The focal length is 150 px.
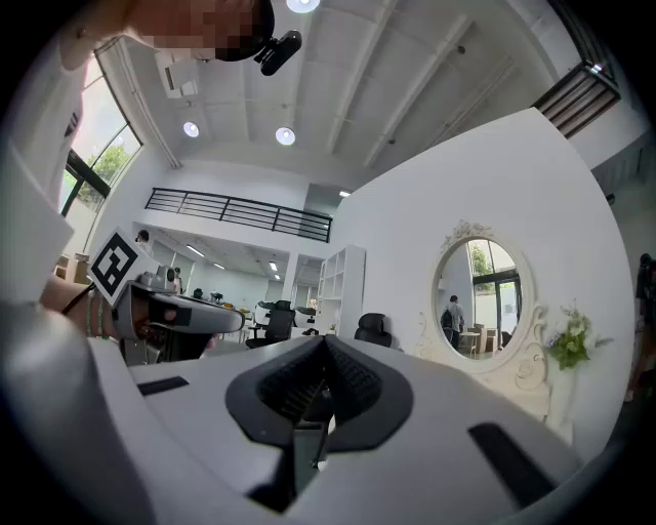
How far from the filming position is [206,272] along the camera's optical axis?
604.7 cm

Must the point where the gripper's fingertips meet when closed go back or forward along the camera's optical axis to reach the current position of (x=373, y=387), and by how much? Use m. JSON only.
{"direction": "back", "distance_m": 0.050}

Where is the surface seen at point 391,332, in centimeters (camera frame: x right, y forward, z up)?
(50.0, 111.6, -58.9)

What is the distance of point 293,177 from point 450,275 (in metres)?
5.328

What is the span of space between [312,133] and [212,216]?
12.886 ft

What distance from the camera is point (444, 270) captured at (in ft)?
2.472

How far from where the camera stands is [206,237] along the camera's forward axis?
3491 mm

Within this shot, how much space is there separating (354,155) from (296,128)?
83.33 inches

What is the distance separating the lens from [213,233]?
3491 mm

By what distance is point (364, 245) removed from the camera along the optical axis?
6.598 ft

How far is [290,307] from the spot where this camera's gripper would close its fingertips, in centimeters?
275.1

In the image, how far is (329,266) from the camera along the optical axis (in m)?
2.350

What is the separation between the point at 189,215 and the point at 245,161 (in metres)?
2.567

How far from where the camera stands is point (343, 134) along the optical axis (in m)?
4.047

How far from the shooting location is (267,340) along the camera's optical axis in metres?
2.193

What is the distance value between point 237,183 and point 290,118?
8.460ft

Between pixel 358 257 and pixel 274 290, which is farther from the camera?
pixel 274 290

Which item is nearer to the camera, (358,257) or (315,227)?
(358,257)

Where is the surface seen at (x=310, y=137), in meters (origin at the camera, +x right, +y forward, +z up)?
(-0.599, 4.244, 3.950)

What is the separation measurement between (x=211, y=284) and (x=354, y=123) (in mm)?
8294

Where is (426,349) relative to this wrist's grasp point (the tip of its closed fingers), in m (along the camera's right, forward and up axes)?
(0.538, 0.573, -0.433)

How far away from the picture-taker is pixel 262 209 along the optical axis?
413.6 cm

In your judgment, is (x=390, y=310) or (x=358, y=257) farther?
(x=358, y=257)

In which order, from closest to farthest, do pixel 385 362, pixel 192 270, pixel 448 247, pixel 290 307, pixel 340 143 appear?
pixel 385 362 → pixel 448 247 → pixel 290 307 → pixel 340 143 → pixel 192 270

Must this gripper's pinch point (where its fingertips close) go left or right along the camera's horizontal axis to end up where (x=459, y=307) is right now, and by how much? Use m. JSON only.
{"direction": "right", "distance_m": 0.673}

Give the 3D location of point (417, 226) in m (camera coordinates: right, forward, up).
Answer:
(0.678, 1.063, 0.252)

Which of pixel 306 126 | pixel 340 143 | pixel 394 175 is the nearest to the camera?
pixel 394 175
